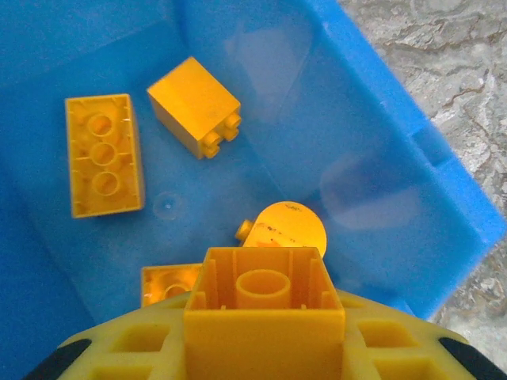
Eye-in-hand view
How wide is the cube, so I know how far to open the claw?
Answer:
50 mm.
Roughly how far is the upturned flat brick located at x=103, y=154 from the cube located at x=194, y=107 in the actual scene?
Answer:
54 mm.
